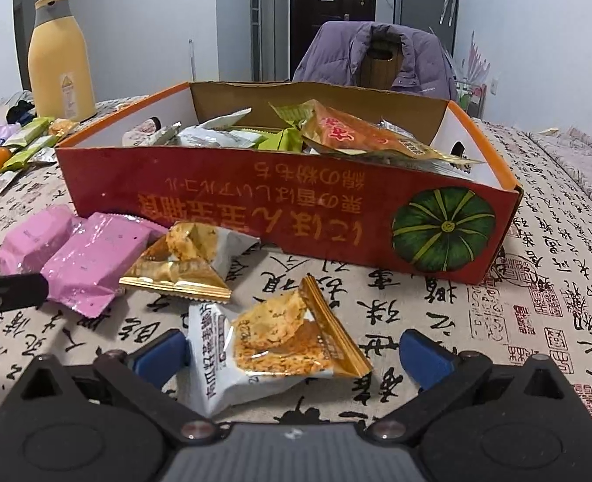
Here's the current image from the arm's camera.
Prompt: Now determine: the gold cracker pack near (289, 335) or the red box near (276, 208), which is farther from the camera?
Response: The red box.

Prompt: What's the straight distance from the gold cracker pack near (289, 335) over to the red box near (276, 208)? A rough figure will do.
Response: 86 mm.

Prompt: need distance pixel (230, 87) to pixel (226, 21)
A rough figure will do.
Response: 2714 mm.

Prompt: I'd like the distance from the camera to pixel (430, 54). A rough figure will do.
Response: 936 mm.

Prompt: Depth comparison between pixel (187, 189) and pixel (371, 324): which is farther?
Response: Pixel (187, 189).

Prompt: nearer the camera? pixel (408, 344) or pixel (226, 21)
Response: Pixel (408, 344).

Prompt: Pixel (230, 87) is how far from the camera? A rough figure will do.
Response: 369 mm.

